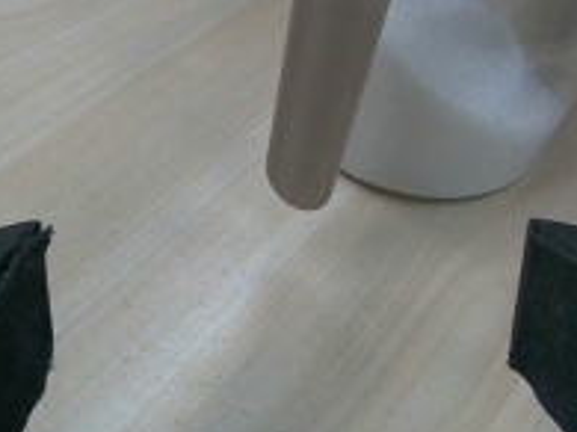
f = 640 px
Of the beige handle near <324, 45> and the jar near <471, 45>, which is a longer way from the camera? It would be the jar.
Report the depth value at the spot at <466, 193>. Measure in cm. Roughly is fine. About 19 cm from the camera.
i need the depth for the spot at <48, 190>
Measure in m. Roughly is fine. The spot at <48, 190> sits about 0.18 m away.
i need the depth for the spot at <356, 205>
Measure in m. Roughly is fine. Around 0.18 m.
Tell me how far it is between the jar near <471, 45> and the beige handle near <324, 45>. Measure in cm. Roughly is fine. Roughly 5 cm.
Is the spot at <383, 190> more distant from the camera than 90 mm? yes
